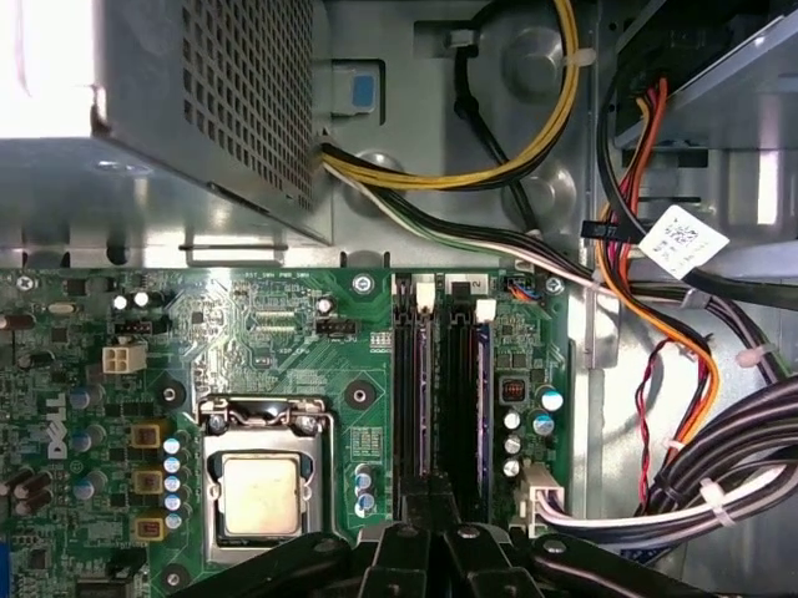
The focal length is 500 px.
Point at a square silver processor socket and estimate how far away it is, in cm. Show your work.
Location: (258, 503)
Opposite edges: (259, 454), (259, 536)
Apparent size = 536 - 454 = 82 px
True size ≈ 3.3 cm
Distance from the camera = focal length × true size / apparent size = 500 × 3.3 / 82 = 20.1 cm
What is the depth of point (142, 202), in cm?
9.1
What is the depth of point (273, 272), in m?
0.191
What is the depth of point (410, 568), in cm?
9.1
